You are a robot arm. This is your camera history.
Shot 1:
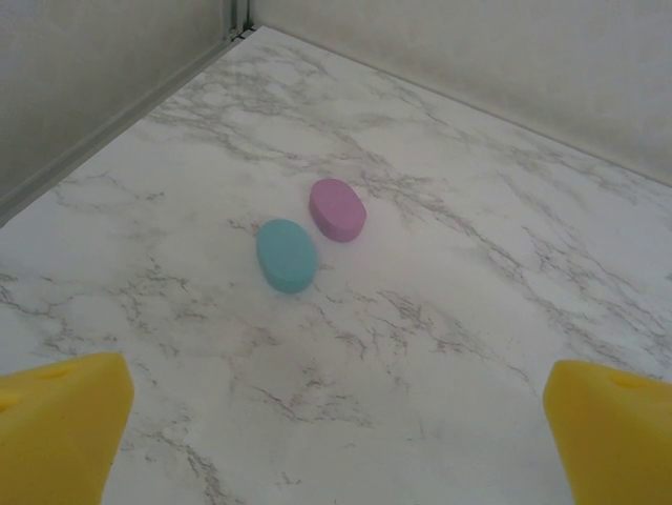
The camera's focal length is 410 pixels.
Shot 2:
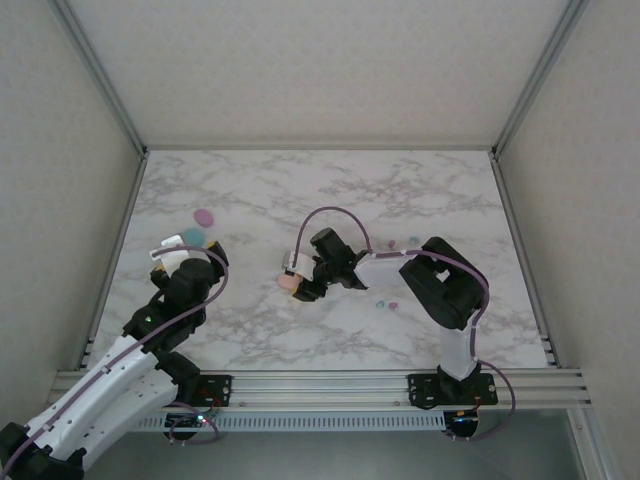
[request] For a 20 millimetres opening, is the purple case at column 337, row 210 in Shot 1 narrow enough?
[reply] no
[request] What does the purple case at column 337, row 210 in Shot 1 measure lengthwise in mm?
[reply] about 61 millimetres
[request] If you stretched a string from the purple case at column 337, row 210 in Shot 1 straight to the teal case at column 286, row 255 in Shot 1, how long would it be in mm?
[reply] about 66 millimetres
